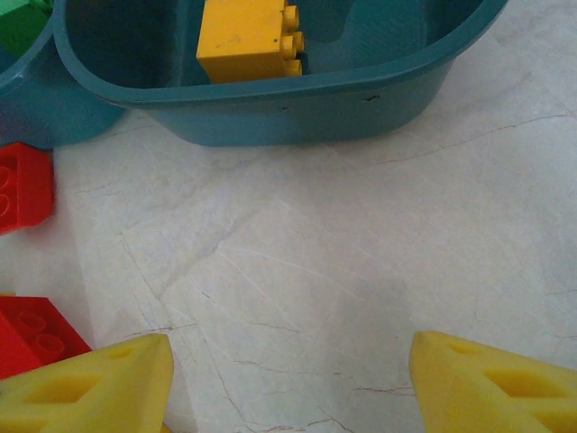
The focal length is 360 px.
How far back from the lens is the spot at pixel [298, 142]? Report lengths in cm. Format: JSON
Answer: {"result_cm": 16.3}
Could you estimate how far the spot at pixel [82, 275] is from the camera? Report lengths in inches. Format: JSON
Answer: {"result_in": 7.3}
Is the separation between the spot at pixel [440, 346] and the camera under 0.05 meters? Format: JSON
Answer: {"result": false}
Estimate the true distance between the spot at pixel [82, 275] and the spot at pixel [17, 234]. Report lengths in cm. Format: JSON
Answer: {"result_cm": 5.5}
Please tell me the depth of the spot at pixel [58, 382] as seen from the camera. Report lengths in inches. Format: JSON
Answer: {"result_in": 2.7}
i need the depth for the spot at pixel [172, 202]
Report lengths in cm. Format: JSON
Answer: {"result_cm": 18.4}
